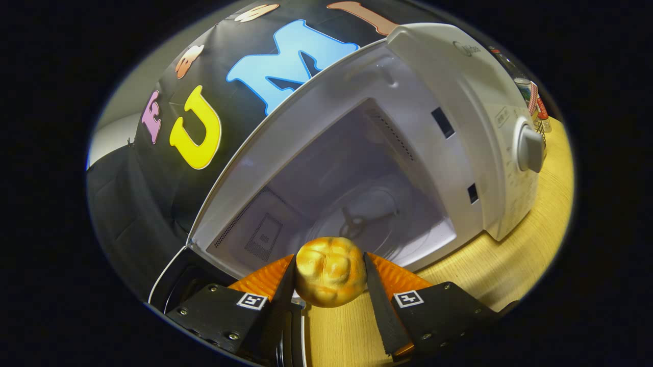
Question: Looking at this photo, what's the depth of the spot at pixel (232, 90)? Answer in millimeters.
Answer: 359 mm

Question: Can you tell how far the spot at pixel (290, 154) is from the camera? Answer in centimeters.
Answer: 10.4 cm

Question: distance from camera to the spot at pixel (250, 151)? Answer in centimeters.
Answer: 10.3 cm

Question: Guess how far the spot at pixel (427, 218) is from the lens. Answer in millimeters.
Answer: 172 mm

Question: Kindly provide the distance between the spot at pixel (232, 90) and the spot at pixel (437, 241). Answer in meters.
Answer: 0.625 m

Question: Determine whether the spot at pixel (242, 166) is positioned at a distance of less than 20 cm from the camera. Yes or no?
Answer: yes

